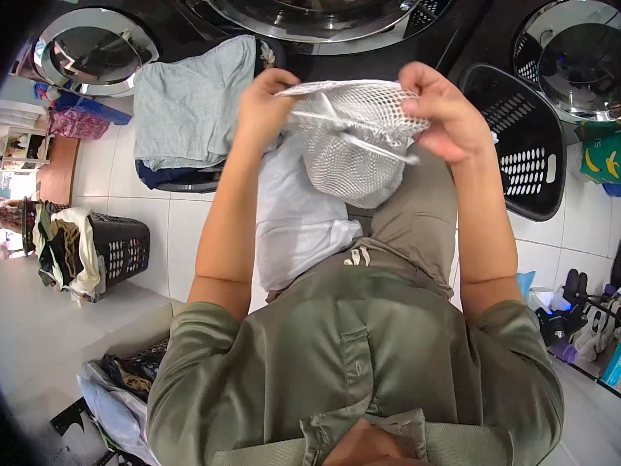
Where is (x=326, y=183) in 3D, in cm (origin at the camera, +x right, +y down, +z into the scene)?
(2.4, -7.9, 37.5)

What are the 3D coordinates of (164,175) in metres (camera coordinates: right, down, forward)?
(-0.323, -0.127, 0.446)

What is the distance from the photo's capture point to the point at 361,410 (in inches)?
5.45

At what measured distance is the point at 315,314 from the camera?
0.808 feet

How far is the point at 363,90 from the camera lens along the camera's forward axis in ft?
0.707

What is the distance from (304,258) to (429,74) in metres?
0.347

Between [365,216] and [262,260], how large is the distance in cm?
23.7

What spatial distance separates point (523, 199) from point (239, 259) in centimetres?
69.9

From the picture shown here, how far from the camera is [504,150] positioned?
573mm

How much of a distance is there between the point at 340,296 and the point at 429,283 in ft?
0.668

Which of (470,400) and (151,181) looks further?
(151,181)

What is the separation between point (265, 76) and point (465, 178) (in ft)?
0.858

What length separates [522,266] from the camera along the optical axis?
649 mm

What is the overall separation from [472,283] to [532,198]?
0.426 metres

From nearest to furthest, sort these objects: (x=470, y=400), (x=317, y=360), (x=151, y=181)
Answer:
(x=470, y=400) → (x=317, y=360) → (x=151, y=181)

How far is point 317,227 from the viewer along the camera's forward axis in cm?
43.6

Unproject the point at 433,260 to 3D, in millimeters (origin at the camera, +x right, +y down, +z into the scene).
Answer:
(234, 52, 414)

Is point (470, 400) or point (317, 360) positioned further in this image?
point (317, 360)

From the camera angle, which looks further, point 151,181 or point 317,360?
point 151,181

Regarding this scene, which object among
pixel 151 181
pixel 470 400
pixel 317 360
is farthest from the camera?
pixel 151 181

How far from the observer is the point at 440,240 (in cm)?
40.5

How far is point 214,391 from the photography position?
156 millimetres

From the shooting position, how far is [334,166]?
33.3 cm
